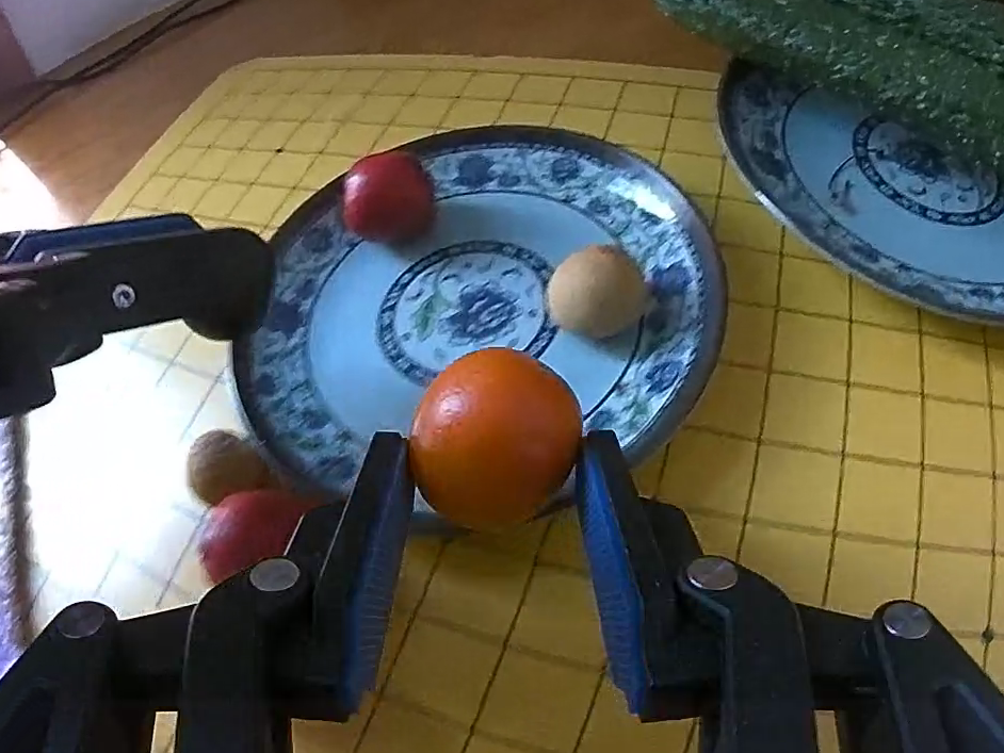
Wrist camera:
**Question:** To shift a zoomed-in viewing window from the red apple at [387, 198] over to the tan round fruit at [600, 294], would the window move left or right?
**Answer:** Right.

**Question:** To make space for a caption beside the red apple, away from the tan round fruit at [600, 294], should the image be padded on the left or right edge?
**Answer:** Left.

